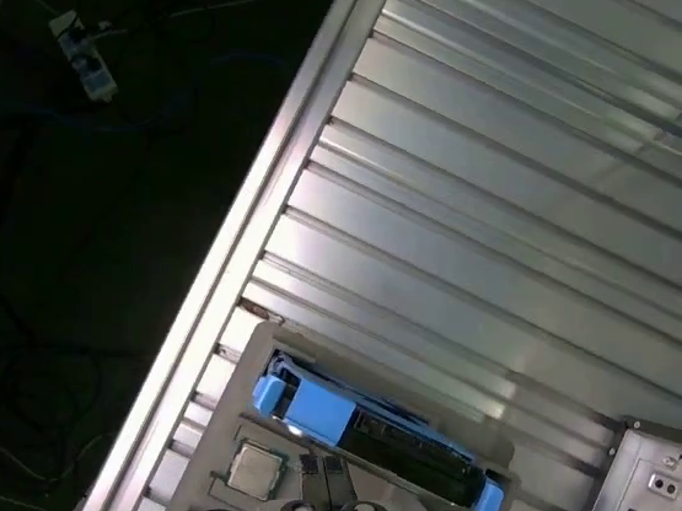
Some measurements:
1. Does a 16 mm opening suffice to grasp the processor chip across its width? Return a boolean.
False
